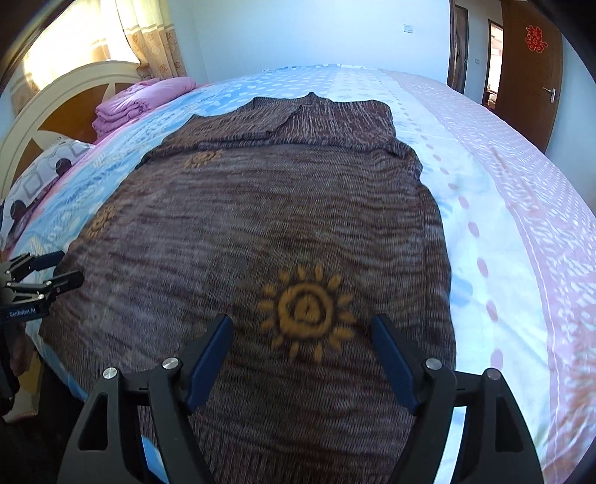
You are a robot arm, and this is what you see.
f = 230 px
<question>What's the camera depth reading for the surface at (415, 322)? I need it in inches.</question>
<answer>4.5 inches</answer>
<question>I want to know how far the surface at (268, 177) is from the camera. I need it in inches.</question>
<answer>8.0 inches</answer>
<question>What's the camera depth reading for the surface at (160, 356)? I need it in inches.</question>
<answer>4.6 inches</answer>
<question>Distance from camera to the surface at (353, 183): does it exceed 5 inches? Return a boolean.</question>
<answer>true</answer>
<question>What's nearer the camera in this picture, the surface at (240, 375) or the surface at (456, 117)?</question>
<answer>the surface at (240, 375)</answer>
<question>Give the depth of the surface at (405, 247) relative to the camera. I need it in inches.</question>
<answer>5.7 inches</answer>
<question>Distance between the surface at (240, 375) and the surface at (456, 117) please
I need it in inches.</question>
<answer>22.8 inches</answer>
